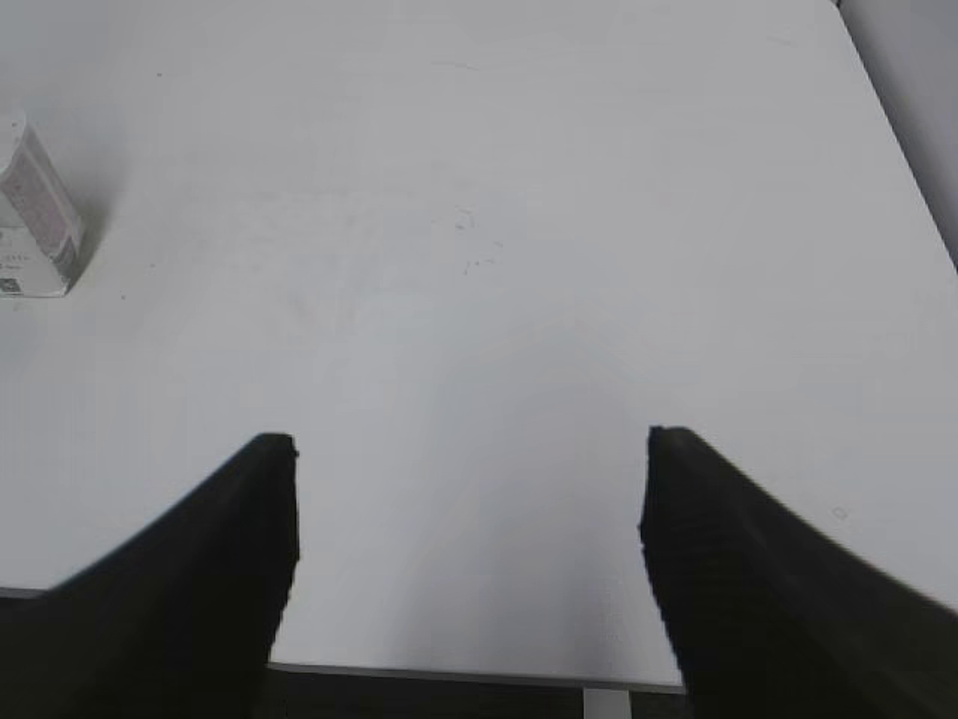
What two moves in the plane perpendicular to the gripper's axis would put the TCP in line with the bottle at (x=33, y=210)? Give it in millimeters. left by 229 mm; down by 31 mm
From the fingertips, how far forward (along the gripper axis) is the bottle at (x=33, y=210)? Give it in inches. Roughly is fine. ~11 in
